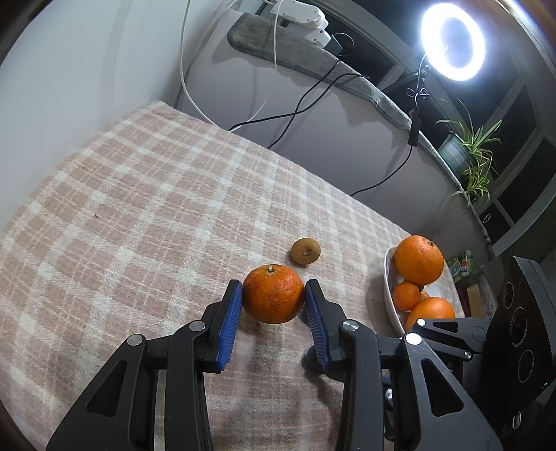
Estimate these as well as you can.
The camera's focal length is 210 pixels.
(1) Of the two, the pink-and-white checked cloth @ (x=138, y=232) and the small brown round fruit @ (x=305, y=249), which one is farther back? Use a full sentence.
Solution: Of the pink-and-white checked cloth @ (x=138, y=232) and the small brown round fruit @ (x=305, y=249), the camera is farther from the small brown round fruit.
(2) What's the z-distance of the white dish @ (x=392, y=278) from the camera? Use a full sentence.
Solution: From where the picture was taken, the white dish @ (x=392, y=278) is about 252mm away.
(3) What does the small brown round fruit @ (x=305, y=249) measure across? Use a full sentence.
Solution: The breadth of the small brown round fruit @ (x=305, y=249) is about 28mm.
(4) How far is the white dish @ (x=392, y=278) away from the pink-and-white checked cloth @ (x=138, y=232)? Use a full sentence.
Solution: The segment joining the white dish @ (x=392, y=278) and the pink-and-white checked cloth @ (x=138, y=232) has a length of 292mm.
